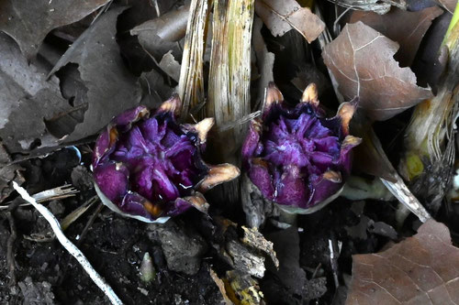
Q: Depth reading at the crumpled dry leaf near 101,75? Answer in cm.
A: The crumpled dry leaf near 101,75 sits about 20.6 centimetres away.
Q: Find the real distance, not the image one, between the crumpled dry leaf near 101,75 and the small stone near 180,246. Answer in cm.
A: About 4.0 centimetres.
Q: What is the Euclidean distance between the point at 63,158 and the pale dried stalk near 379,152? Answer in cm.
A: roughly 6.8 centimetres
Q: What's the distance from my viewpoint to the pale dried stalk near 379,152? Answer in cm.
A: It's 21.1 centimetres away.
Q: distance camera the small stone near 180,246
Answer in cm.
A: Somewhere near 19.6 centimetres.
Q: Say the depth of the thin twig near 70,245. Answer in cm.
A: Approximately 19.6 centimetres.
